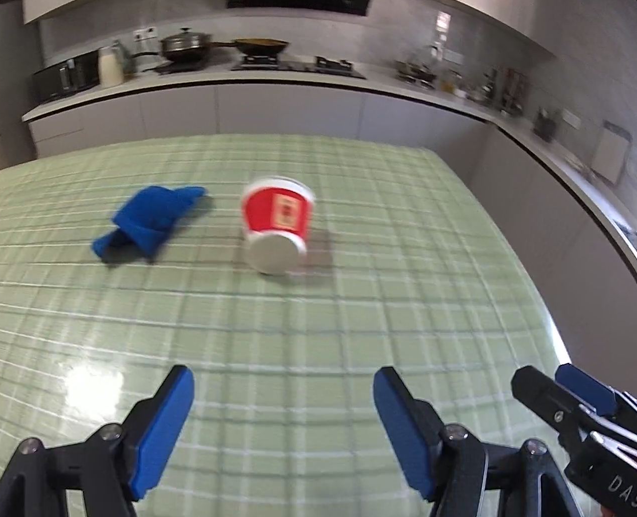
Q1. How far back from the lens is the red cup at pixel column 276, row 229? In mm, please. Return JSON.
A1. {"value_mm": 261}

Q2. Next: the green table at pixel column 339, row 330 or the point at column 294, row 419, which is closer to the camera? Return JSON.
A2. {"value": "point at column 294, row 419"}

Q3. What's the distance to the blue cloth at pixel column 149, row 225 from the camera position? In mm, please. Return JSON.
A3. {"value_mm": 296}

Q4. Depth reading at the point at column 437, row 193? In mm, please. Return JSON.
A4. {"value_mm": 459}

Q5. Tell me how far into the scene the point at column 102, row 140 sits, measured from the camera. In mm, please. Return JSON.
A5. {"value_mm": 1387}

Q6. how far between the red cup at pixel column 276, row 229 and the green table at pixel column 339, row 330
In mm, please. Return JSON.
A6. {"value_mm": 100}

Q7. What's the camera's distance to the point at column 363, row 102? In mm, please. Return JSON.
A7. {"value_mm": 1478}

Q8. Camera distance of the point at column 317, row 88? In mm, please. Return JSON.
A8. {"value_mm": 1394}

